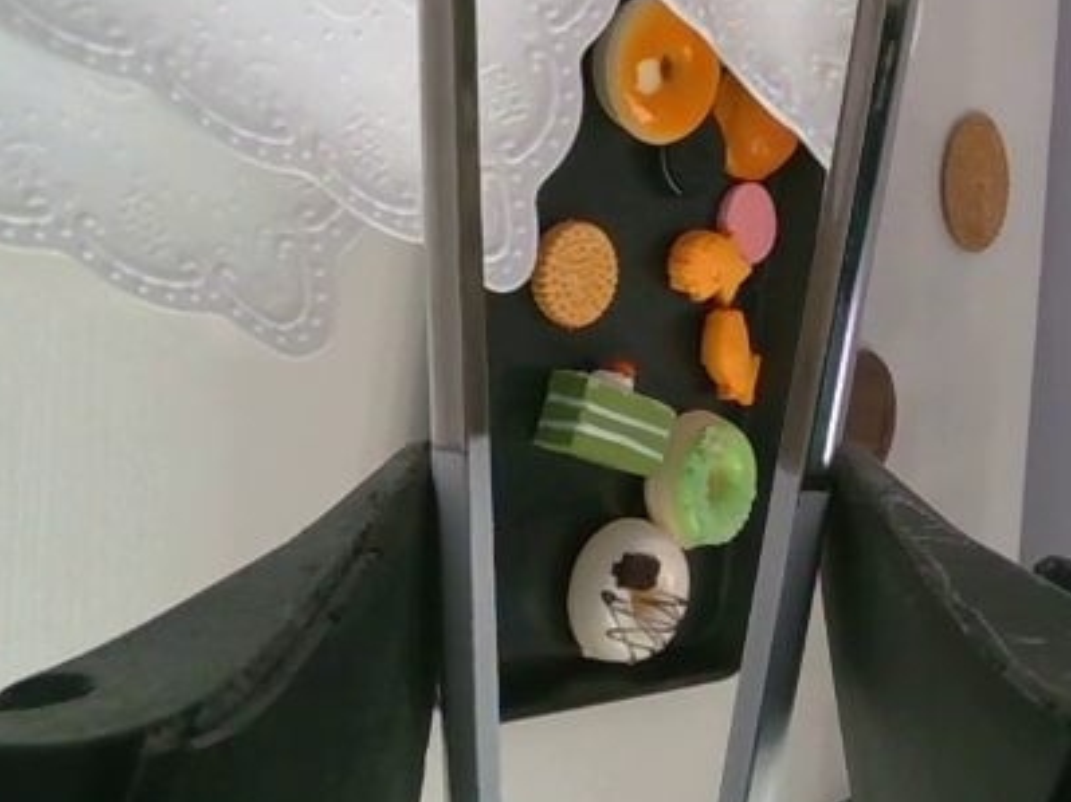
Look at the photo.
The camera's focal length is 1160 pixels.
2 centimetres wide hole, the green cake slice pass or not
A: No B: Yes
=> A
Quick check: how far is the pink cookie at (747, 210) from the black tray at (559, 494)?
A: 9.3 centimetres B: 18.9 centimetres C: 38.4 centimetres
=> B
What is the Euclidean distance between the green doughnut at (701, 492) and the green cake slice at (605, 425)?
A: 8.2 centimetres B: 16.6 centimetres
=> A
